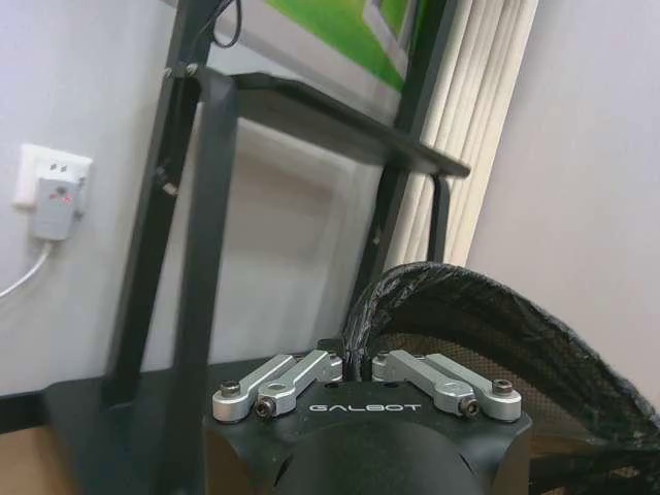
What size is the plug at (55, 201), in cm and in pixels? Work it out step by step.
True size ≈ 8.5 cm
Endpoints: (50, 239), (59, 179)
Size in the image = √((59 − 50)² + (239 − 179)²) = 61 px
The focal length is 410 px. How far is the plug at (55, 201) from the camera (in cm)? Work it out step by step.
Distance = focal length × true size ÷ size in the image = 410 × 8.5 ÷ 61 = 57.1 cm
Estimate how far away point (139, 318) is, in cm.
59.2
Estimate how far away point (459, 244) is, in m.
1.19
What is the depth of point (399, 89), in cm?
105.0
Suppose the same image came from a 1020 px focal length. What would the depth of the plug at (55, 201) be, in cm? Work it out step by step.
Distance = focal length × true size ÷ size in the image = 1020 × 8.5 ÷ 61 = 142.1 cm
